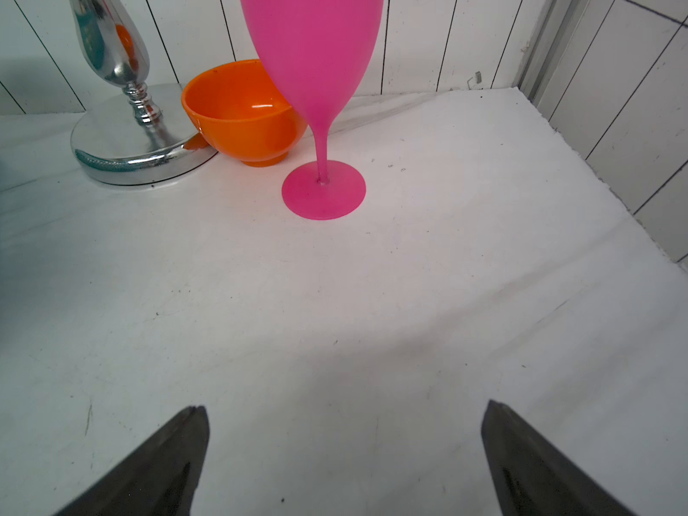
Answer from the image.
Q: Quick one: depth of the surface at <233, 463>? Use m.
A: Roughly 0.142 m.
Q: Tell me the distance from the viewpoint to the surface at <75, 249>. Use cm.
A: Its depth is about 22.4 cm.
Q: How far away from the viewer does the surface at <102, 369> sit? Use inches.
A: Maybe 6.7 in.
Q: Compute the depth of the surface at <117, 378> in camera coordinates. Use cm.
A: Maybe 16.6 cm.
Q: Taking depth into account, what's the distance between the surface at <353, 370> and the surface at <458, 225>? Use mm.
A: 144 mm or so.
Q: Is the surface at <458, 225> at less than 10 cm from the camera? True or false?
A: False.
